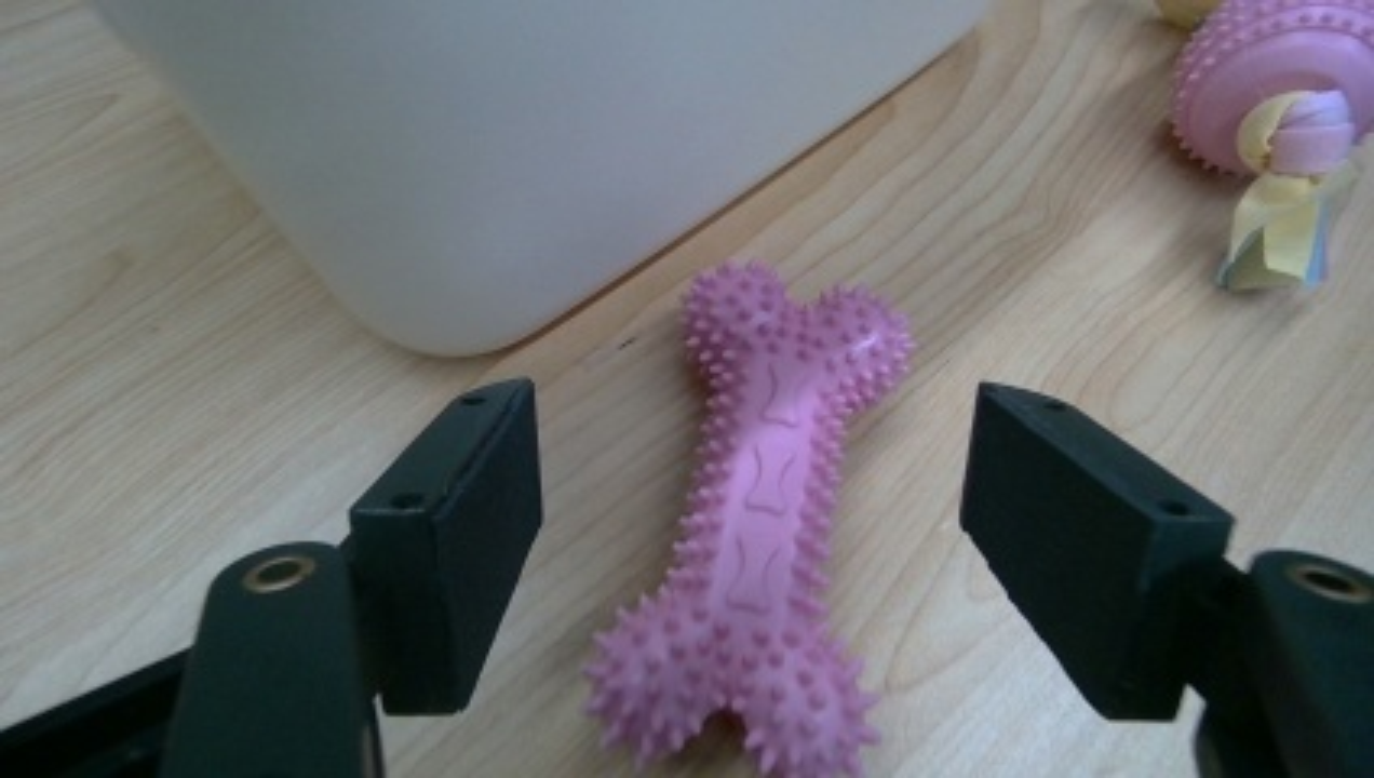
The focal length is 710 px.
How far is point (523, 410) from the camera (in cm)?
10.2
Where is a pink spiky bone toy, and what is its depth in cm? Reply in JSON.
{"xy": [1275, 63], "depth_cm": 19.6}
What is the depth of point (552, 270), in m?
0.169
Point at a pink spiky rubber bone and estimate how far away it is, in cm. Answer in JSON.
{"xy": [724, 643], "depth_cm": 13.7}
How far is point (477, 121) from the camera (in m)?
0.121
